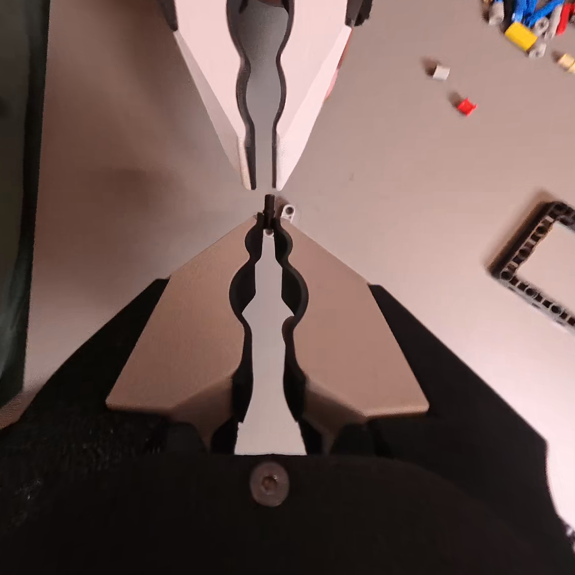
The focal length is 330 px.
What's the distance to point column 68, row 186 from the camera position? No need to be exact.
22 centimeters
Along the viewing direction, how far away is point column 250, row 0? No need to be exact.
20 centimeters
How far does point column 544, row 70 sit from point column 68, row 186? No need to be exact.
31 centimeters
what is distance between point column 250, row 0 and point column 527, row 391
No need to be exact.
30 centimeters
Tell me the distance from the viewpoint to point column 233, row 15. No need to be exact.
11 centimeters
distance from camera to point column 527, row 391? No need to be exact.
21 centimeters
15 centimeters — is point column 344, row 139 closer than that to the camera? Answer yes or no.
no
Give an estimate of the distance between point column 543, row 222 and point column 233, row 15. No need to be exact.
20 centimeters
